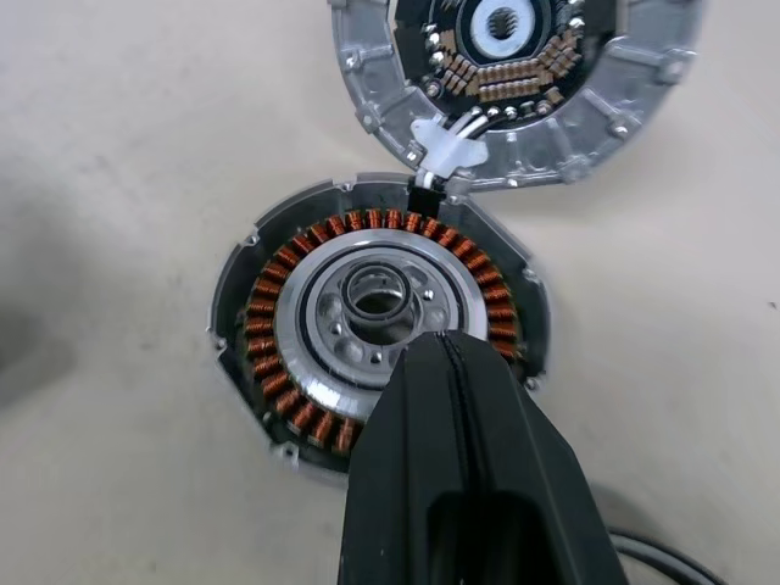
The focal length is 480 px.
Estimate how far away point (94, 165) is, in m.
0.186
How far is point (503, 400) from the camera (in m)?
0.069
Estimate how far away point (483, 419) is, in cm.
6.6
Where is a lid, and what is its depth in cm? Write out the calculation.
Location: (489, 94)
Endpoints: (351, 95), (664, 95)
Size in the image = 664 - 351 = 313 px
Actual size ≈ 8.6 cm
Depth = focal length · actual size / size in the image = 480 · 8.6 / 313 = 13.2 cm
